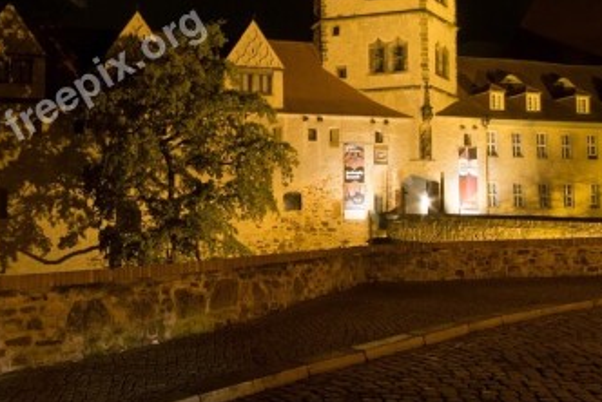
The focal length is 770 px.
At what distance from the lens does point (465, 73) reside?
48.2 m

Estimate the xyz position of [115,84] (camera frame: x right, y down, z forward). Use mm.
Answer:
(-6225, -3923, 25167)

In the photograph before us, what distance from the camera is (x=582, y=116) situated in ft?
157

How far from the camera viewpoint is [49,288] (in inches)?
332

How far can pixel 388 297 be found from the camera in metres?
14.8

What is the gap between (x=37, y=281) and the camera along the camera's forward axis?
8.22 m

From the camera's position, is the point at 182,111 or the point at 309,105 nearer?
the point at 182,111

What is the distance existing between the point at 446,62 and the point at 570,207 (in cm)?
1053

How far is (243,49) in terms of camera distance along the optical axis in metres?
34.6

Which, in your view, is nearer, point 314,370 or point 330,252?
point 314,370

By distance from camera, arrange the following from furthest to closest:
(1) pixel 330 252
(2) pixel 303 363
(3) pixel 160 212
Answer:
1. (3) pixel 160 212
2. (1) pixel 330 252
3. (2) pixel 303 363

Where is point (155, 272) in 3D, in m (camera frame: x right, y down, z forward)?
(-1.89, 0.92, 9.91)

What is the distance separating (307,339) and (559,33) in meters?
56.8

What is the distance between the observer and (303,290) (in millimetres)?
13781

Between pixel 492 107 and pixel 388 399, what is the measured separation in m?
39.7

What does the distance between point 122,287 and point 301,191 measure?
1108 inches

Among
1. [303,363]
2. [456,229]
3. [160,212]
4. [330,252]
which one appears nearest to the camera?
[303,363]

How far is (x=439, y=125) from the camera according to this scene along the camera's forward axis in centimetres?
4343

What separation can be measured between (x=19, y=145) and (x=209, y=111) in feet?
29.7

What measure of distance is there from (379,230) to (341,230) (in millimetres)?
1956

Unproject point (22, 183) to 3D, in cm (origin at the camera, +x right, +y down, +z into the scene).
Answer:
(-1041, -60, 2775)

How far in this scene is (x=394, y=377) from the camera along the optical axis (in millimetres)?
8610

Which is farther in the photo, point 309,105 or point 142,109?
point 309,105
